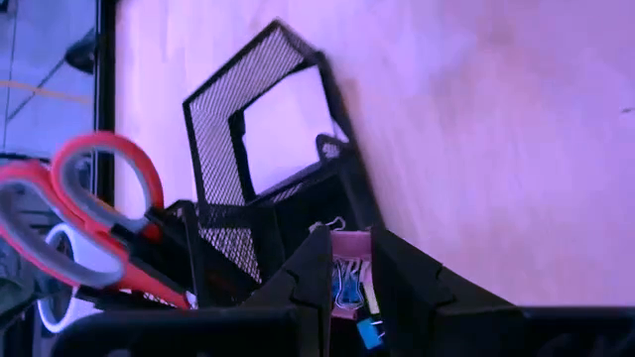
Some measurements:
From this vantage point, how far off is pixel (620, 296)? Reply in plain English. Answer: About 13.1cm.
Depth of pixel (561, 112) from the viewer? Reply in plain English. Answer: Maybe 14.8cm.
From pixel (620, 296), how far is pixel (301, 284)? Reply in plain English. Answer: I'd say 14.5cm.
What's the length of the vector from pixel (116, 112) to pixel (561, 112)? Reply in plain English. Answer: Best guess: 46.3cm.
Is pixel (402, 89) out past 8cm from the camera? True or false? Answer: true
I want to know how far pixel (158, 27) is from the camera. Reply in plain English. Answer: It's 37.0cm away.
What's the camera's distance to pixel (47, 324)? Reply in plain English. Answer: That's 29.2cm.
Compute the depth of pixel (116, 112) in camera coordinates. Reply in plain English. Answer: I'd say 41.2cm.
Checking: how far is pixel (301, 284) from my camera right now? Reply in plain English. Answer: 6.7cm, roughly.
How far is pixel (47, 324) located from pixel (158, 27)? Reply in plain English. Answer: 32.7cm or so.
